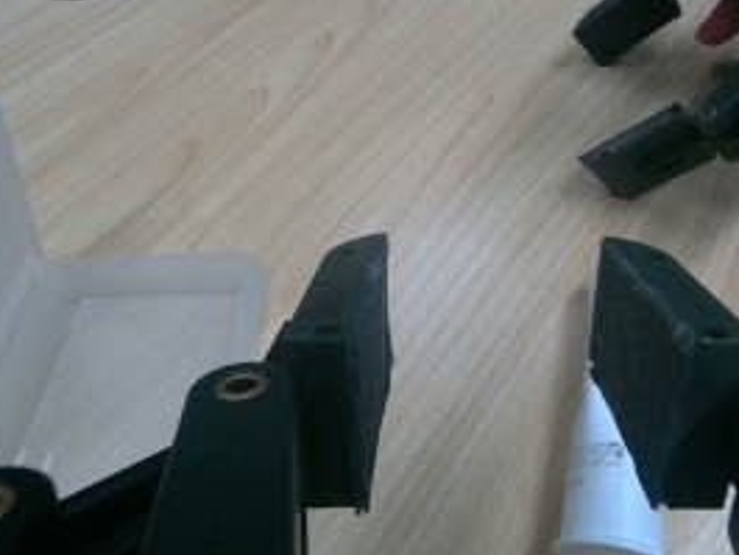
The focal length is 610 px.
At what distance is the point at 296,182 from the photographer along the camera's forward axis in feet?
0.81

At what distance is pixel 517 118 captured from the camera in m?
0.25

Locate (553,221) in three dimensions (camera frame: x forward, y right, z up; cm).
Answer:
(21.6, 6.8, 2.0)

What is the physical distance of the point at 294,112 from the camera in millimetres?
271

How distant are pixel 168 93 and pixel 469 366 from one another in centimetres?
19.7

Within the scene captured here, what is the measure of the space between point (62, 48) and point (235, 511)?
335 millimetres

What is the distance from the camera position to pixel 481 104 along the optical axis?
0.846ft

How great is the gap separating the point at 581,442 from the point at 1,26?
0.36m

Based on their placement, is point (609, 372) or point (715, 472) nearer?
point (715, 472)

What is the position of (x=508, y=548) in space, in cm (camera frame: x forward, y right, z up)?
(15.7, 3.7, -7.1)

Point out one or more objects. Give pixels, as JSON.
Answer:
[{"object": "clear case", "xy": [57, 338]}]

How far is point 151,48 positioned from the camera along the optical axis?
31.5 centimetres

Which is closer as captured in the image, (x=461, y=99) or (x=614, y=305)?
(x=614, y=305)

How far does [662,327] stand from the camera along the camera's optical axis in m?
0.08

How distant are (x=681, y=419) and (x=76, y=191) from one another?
252mm

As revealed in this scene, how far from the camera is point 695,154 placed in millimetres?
188

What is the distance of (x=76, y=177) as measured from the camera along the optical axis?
0.873ft

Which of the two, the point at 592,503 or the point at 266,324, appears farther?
the point at 266,324
